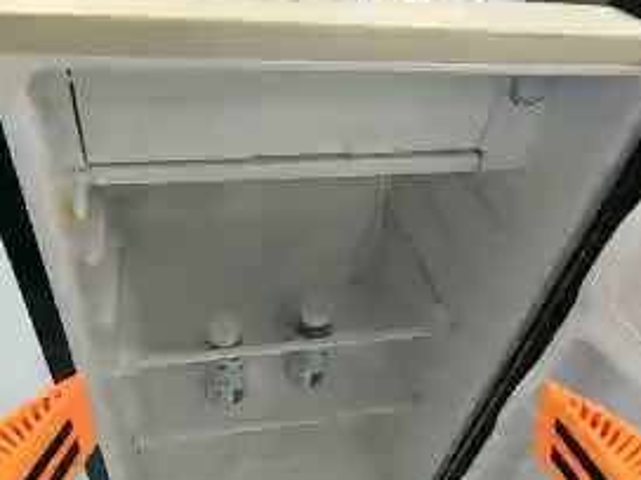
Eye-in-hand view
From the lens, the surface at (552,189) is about 49.1 centimeters away.
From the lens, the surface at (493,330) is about 57.9 centimeters away.
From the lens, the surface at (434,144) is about 49.7 centimeters away.
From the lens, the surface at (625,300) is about 39.5 centimeters away.
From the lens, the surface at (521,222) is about 53.4 centimeters away.
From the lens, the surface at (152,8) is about 29.2 centimeters away.
